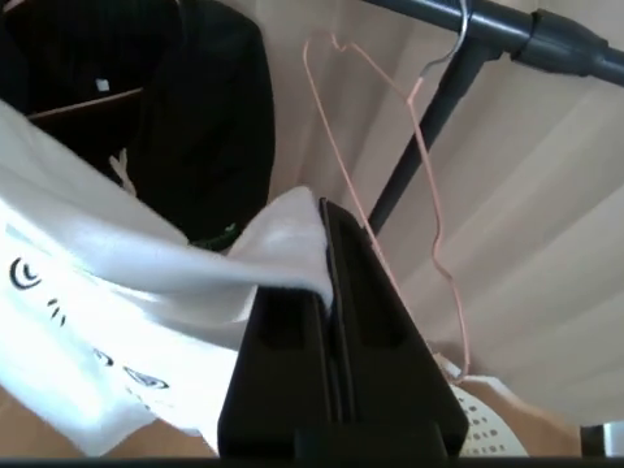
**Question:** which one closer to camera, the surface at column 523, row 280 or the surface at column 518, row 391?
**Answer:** The surface at column 523, row 280.

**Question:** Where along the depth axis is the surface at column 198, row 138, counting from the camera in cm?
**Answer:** 57.4 centimetres.

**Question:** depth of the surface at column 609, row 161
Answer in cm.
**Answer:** 64.2 centimetres.

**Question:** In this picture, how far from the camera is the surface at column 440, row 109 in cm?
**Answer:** 34.3 centimetres.

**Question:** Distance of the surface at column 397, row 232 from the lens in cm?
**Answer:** 92.3 centimetres.

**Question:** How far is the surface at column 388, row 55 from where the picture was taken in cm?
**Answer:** 60.2 centimetres.

